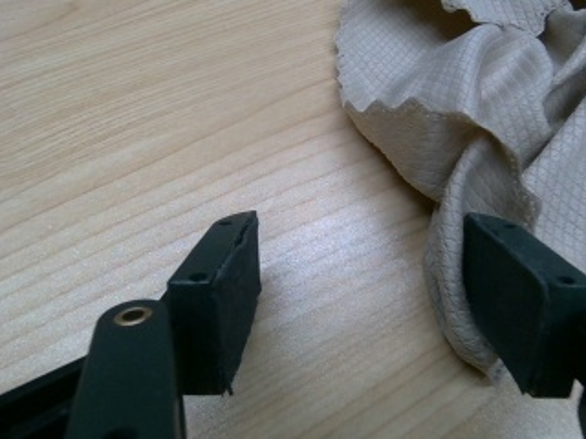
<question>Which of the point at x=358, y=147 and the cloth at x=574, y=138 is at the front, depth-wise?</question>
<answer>The cloth at x=574, y=138</answer>
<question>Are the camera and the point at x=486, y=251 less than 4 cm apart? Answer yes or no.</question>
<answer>No</answer>
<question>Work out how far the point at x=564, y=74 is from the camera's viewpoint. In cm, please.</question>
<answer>11.7 cm</answer>
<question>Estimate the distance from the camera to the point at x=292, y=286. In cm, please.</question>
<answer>10.9 cm</answer>
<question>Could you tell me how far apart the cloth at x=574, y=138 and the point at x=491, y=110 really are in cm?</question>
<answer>2.3 cm</answer>
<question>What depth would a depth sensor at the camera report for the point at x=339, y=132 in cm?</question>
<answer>13.7 cm</answer>
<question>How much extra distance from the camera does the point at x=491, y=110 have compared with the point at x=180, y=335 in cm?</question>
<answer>2.8 cm</answer>
